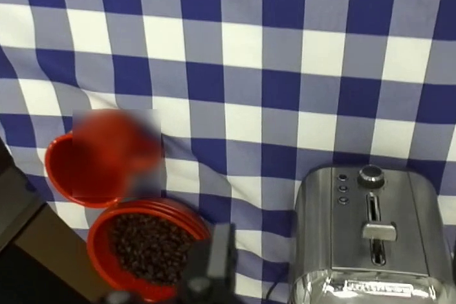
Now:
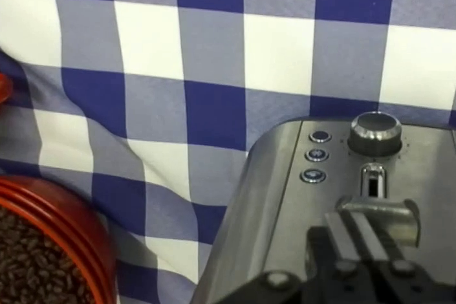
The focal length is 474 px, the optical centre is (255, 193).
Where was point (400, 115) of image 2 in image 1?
[382, 162]
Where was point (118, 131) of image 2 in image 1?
[221, 171]
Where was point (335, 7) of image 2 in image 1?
[348, 109]
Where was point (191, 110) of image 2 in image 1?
[264, 158]
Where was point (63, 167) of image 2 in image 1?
[180, 191]
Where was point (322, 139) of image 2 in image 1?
[344, 179]
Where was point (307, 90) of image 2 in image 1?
[331, 149]
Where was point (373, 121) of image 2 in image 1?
[370, 171]
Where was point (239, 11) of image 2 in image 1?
[296, 110]
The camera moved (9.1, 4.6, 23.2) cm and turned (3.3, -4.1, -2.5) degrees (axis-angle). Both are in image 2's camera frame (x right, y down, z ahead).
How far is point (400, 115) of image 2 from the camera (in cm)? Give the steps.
In image 1: (382, 162)
Lens distortion: small
Without the rotation = (382, 162) rotated by (-3.3, 4.1, 2.5) degrees = (420, 195)
Parallax in y = 195 − 115 = 80 px
Pixels from centre = 195 − 193 = 2 px
Depth = (focal length × move down − pixels from centre × move ahead) ÷ parallax = (474 × 4.6 − 2 × 23.2) ÷ 80 = (2180.4 − 46.4) ÷ 80 = 2134 ÷ 80 = 26.7 cm
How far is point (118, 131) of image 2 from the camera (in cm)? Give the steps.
In image 1: (221, 171)
Lens distortion: small
Without the rotation = (221, 171) rotated by (-3.3, 4.1, 2.5) degrees = (255, 198)
Parallax in x = 255 − 118 = 137 px
Pixels from centre = 255 − 255 = 0 px
Depth = (focal length × move right − pixels from centre × move ahead) ÷ parallax = (474 × 9.1 − 0 × 23.2) ÷ 137 = (4313.4 − 0) ÷ 137 = 4313.4 ÷ 137 = 31.5 cm
